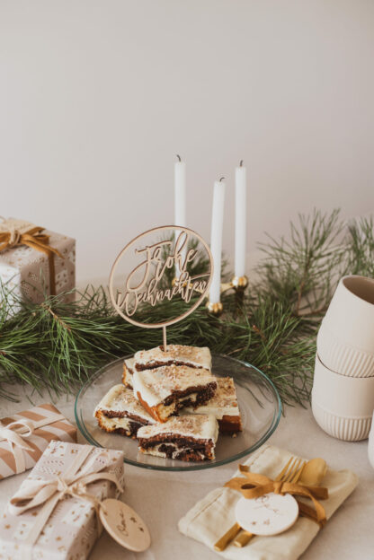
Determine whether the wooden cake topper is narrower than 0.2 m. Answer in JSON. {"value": true}
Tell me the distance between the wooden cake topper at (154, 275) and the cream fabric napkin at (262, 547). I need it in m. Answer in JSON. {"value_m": 0.4}
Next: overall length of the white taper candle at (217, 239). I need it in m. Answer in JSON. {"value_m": 0.2}
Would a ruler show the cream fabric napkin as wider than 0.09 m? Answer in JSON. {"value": true}
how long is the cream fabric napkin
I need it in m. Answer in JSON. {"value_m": 0.2}
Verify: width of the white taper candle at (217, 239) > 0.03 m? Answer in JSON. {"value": false}
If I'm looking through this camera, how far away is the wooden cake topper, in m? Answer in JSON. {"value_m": 1.3}
